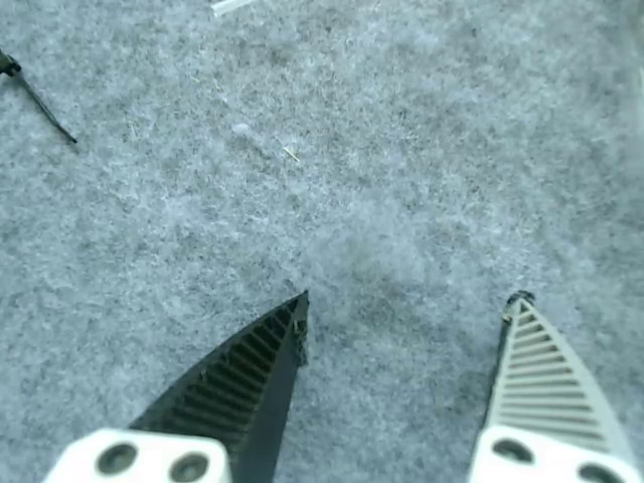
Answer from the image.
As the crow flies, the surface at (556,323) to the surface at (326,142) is 8.2 cm.
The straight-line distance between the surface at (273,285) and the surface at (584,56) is 10.9 cm.
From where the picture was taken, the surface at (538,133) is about 12.7 cm away.
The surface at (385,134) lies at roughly 13.2 cm from the camera.
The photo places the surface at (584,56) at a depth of 12.7 cm.
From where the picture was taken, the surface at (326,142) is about 13.4 cm away.
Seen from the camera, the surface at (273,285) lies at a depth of 13.4 cm.
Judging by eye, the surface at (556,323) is 12.5 cm from the camera.
